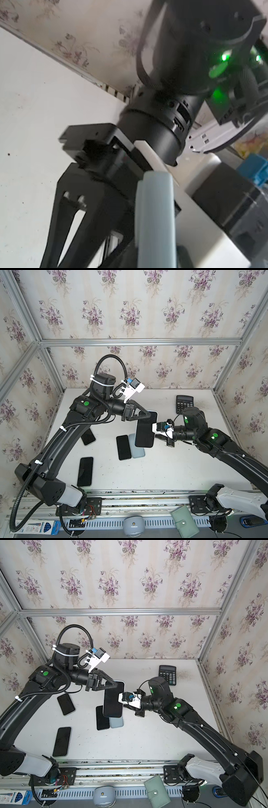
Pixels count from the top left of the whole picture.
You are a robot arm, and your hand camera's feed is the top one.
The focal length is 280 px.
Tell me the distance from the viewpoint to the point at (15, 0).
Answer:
About 69.4 centimeters
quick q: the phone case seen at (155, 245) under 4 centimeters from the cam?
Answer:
No
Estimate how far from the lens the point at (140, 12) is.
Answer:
About 67.9 centimeters
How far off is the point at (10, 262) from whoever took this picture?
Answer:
About 44.2 centimeters
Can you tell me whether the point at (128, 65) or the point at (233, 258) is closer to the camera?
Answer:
The point at (233, 258)
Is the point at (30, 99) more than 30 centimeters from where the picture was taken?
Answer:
Yes
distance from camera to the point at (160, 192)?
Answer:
About 8.2 centimeters
